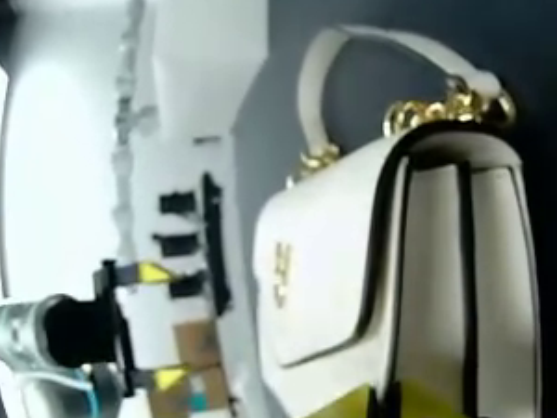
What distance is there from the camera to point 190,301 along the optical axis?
254.4cm

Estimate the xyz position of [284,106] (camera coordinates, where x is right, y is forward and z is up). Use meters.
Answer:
(0.004, 0.385, 0.101)

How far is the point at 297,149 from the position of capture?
13.78 inches

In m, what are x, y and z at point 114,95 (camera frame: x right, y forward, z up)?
(-1.265, 2.692, 0.832)

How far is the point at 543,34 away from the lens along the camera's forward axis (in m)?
0.095

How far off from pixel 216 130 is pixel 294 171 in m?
0.431

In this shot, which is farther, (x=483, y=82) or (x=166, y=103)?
(x=166, y=103)

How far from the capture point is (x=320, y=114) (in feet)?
0.947

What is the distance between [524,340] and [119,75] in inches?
90.05

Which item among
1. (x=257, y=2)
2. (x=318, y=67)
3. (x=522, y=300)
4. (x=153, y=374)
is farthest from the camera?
(x=257, y=2)

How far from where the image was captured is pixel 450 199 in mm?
109

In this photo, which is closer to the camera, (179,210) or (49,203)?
(179,210)

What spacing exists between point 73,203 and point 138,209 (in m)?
0.519

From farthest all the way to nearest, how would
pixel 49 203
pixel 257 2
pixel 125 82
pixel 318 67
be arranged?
1. pixel 49 203
2. pixel 125 82
3. pixel 257 2
4. pixel 318 67

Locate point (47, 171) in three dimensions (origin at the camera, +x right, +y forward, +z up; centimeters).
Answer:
(-175.0, 256.6, 29.2)

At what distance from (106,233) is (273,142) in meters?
2.521

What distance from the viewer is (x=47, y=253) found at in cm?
251.8

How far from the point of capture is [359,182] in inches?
4.69

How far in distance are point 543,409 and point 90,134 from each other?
3.022 meters

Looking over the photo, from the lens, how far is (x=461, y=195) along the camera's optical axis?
0.352 feet

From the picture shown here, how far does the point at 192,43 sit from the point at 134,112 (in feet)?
5.714

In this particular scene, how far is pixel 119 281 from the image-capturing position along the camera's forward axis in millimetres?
392

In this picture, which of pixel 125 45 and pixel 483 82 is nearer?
pixel 483 82
